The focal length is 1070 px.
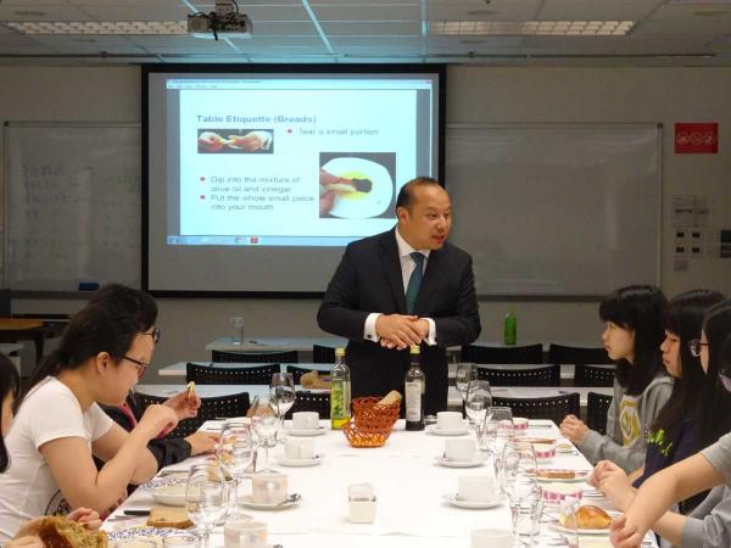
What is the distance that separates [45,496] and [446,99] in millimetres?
6706

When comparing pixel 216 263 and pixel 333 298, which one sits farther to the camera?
pixel 216 263

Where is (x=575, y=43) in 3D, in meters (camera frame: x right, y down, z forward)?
(1.67, -1.83, 8.50)

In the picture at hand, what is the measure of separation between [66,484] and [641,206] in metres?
7.12

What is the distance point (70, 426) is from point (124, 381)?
0.23 meters

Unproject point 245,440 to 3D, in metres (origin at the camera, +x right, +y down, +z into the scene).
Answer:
(-0.30, 0.42, 2.69)

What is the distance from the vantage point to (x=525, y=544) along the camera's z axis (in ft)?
7.20

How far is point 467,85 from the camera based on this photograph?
9.05 metres

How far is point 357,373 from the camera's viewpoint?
4676 millimetres

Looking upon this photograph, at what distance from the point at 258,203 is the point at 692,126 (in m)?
3.70

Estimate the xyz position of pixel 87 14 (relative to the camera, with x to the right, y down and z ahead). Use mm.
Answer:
(-1999, -1868, 7680)

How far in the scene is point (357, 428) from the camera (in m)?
3.57

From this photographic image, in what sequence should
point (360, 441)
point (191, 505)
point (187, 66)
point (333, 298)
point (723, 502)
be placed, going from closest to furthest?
point (191, 505)
point (723, 502)
point (360, 441)
point (333, 298)
point (187, 66)

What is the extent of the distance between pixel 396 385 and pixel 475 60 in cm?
516

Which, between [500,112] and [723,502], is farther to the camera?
[500,112]

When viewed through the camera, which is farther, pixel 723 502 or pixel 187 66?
pixel 187 66

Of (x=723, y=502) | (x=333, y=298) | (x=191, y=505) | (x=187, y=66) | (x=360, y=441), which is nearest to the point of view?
(x=191, y=505)

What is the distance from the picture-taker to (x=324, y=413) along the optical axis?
4988mm

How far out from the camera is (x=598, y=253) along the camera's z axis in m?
9.05

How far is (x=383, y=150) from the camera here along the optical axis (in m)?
8.78

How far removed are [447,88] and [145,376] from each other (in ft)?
11.9

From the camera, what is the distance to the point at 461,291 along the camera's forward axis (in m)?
4.75

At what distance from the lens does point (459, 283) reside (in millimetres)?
4734
